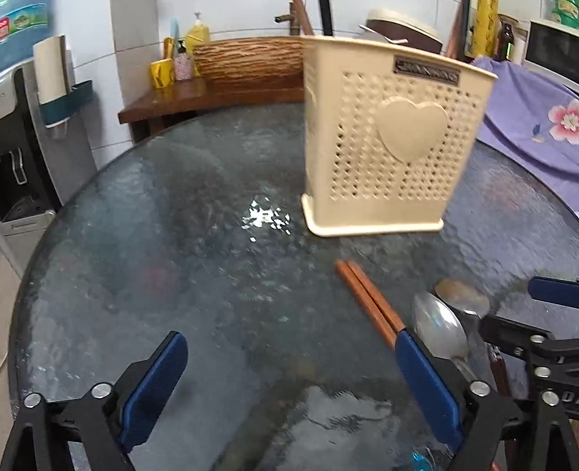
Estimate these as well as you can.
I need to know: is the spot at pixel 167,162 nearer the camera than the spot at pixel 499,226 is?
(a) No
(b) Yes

a

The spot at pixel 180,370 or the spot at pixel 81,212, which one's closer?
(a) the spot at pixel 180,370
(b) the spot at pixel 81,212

a

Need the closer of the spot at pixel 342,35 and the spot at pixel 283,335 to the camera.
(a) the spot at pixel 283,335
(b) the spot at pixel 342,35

a

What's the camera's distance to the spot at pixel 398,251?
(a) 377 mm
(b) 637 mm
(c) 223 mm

c

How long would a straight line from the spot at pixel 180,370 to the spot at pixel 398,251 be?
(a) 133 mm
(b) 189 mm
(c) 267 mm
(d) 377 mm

b

